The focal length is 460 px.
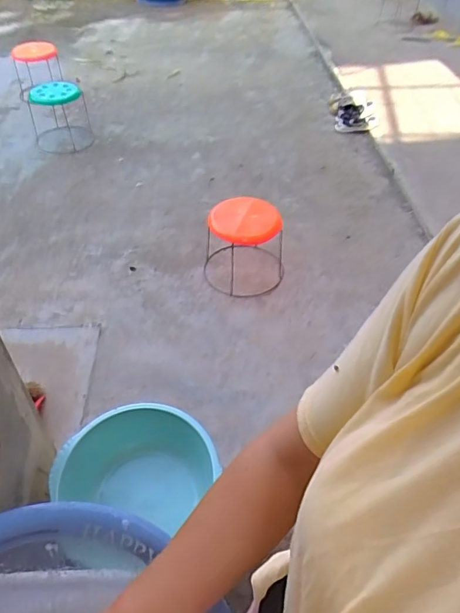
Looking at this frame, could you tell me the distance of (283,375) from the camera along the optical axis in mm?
1545

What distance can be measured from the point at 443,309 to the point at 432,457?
79 mm

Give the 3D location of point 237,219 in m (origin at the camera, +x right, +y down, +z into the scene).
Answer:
(0.028, -0.313, 1.657)

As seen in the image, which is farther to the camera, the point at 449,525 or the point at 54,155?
the point at 54,155

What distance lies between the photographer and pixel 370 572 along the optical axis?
0.23m

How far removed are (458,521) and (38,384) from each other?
1.46 metres

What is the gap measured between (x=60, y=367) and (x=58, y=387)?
0.09 metres

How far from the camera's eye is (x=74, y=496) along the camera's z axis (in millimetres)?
1018

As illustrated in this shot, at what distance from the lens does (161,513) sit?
3.543 ft

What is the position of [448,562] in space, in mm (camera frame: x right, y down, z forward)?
(97, 114, 205)

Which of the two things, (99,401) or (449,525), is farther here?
(99,401)

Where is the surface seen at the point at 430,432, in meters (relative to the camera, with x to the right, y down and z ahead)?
(0.100, 0.063, 0.231)

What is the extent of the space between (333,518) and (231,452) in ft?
3.94

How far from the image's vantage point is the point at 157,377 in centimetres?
150.8

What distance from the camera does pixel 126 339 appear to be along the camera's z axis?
163.5 cm

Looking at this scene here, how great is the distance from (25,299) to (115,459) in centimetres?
94.2

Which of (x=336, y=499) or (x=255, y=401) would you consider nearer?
(x=336, y=499)

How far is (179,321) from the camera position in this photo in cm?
168.4

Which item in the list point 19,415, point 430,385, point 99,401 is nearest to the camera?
point 430,385

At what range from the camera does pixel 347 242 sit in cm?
202.1

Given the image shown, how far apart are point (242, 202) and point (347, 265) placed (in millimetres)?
541

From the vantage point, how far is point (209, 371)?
1551 mm

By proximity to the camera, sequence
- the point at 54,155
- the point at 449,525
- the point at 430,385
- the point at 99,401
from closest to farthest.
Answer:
the point at 449,525, the point at 430,385, the point at 99,401, the point at 54,155
